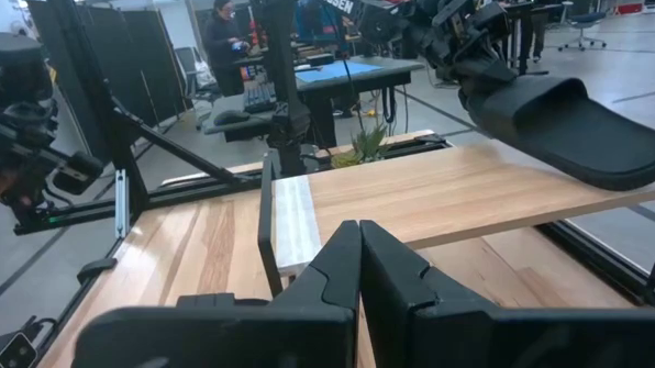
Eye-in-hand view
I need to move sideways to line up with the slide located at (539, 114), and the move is ten inches to the right.
